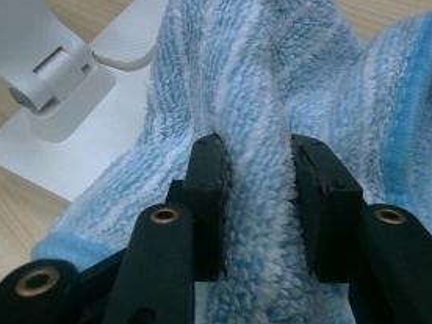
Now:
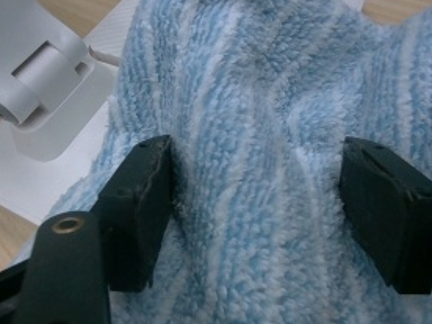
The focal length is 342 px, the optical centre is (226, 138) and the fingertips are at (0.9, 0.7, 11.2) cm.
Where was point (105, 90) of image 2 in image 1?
[105, 86]
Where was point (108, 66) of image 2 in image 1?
[107, 67]
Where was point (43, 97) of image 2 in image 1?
[56, 91]
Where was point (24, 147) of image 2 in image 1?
[38, 131]
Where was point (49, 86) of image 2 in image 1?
[61, 82]
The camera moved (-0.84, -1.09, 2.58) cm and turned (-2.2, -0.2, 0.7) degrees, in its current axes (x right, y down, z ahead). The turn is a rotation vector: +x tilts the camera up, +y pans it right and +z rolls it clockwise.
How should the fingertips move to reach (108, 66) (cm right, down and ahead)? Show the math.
Same point in image 1: (107, 67)
Lens distortion: small
Without the rotation = (107, 67) rotated by (2.2, 0.2, -0.7) degrees = (106, 55)
Parallax in y = 55 - 66 = -11 px
Pixels from centre = 55 - 138 = -83 px
Depth = (focal length × move down - pixels from centre × move ahead) / parallax = (342 × (-1.09) - (-83) × 2.58) / (-11) = (-372.78 - (-214.14)) / (-11) = -158.64 / (-11) = 14.4 cm
Right of the camera = (x - centre x) × depth / focal length = (108 - 226) × 14.4 / 342 = -5.0 cm
Down from the camera = (y - centre y) × depth / focal length = (66 - 138) × 14.4 / 342 = -3.0 cm
Offset = (right, down, depth) - fingertips = (-5.0, -3.0, 14.4) - (0.9, 0.7, 11.2) = (-5.9, -3.7, 3.2) cm
Between the fingers? no
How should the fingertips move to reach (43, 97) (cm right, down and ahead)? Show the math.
Same point in image 1: (56, 91)
Lens distortion: small
Without the rotation = (56, 91) rotated by (2.2, 0.2, -0.7) degrees = (56, 80)
Parallax in y = 80 - 97 = -17 px
Pixels from centre = 80 - 138 = -58 px
Depth = (focal length × move down - pixels from centre × move ahead) / parallax = (342 × (-1.09) - (-58) × 2.58) / (-17) = (-372.78 - (-149.64)) / (-17) = -223.14 / (-17) = 13.1 cm
Right of the camera = (x - centre x) × depth / focal length = (43 - 226) × 13.1 / 342 = -7.0 cm
Down from the camera = (y - centre y) × depth / focal length = (97 - 138) × 13.1 / 342 = -1.6 cm
Offset = (right, down, depth) - fingertips = (-7.0, -1.6, 13.1) - (0.9, 0.7, 11.2) = (-7.9, -2.3, 1.9) cm
Between the fingers? no
